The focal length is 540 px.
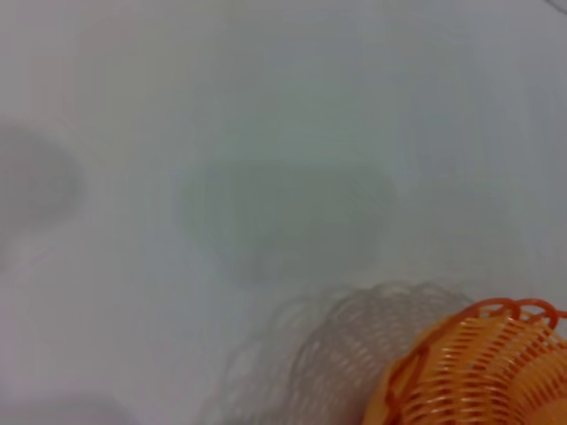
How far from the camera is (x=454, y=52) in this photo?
1.186ft

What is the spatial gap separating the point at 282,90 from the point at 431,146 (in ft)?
0.362

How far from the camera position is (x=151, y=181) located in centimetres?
19.8

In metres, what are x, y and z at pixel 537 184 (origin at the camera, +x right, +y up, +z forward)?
(0.185, 0.022, 0.388)

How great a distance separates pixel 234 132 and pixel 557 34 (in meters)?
0.395

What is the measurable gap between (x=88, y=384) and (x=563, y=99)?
0.443m

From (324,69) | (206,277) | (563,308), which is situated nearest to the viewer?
(206,277)

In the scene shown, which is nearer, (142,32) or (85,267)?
(85,267)

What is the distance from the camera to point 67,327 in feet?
0.549

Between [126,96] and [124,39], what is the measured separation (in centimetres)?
2.3

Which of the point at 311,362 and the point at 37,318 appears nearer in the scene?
the point at 37,318

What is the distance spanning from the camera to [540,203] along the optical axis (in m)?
0.385

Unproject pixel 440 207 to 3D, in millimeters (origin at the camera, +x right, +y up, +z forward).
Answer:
(93, 4, 308)

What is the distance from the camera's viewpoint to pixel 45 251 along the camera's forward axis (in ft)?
0.554

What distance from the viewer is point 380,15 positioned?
1.043ft

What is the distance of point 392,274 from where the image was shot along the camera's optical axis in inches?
10.53

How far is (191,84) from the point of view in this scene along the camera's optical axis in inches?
8.66

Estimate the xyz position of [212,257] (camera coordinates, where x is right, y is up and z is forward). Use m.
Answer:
(-0.025, -0.016, 0.205)

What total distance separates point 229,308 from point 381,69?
0.568 ft

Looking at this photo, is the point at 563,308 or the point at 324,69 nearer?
the point at 324,69

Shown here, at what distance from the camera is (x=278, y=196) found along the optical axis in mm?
234

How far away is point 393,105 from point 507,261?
0.403 feet

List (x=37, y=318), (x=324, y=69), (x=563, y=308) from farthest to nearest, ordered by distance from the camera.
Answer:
(x=563, y=308)
(x=324, y=69)
(x=37, y=318)
